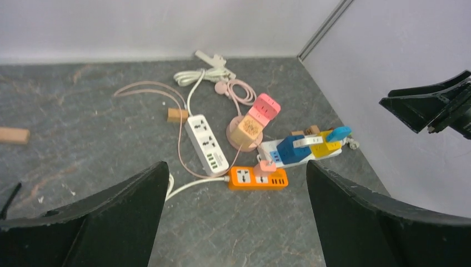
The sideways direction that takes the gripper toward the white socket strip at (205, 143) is left.
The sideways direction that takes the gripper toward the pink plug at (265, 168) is right.
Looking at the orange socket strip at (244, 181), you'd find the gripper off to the left in this shot.
